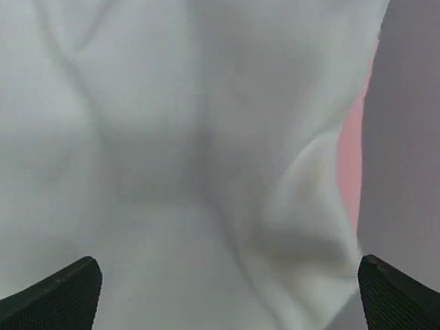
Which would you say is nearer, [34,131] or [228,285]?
[34,131]

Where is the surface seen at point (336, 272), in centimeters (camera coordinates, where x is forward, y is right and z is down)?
(25.8, 6.9, 6.4)

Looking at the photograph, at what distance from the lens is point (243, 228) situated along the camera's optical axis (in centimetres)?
22.8

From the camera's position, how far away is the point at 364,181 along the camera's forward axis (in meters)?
0.320

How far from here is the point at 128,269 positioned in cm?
20.4

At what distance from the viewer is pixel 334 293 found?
0.262m

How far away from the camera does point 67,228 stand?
18.8 cm

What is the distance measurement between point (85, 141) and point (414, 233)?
21.4 cm

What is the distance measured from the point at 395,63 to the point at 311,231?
13.2 centimetres

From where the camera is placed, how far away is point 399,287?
107 mm

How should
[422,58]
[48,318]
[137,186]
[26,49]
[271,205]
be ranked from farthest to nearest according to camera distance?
1. [422,58]
2. [271,205]
3. [137,186]
4. [26,49]
5. [48,318]

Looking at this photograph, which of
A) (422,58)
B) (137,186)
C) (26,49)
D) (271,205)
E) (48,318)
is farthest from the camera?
(422,58)

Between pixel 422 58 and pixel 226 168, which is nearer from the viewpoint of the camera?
pixel 226 168

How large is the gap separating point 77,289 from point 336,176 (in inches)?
6.23

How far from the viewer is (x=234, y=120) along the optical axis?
0.215 meters

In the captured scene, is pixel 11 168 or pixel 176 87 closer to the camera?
pixel 11 168

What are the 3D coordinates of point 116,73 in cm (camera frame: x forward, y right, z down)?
(18.9, -4.2, -3.7)

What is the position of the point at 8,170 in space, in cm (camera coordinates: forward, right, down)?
(17.6, -8.1, 0.2)

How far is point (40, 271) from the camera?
18.7 cm

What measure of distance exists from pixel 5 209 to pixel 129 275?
0.197 feet

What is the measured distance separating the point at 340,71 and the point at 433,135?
90 millimetres

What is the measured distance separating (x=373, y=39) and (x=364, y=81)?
2.1cm

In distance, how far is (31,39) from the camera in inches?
6.79
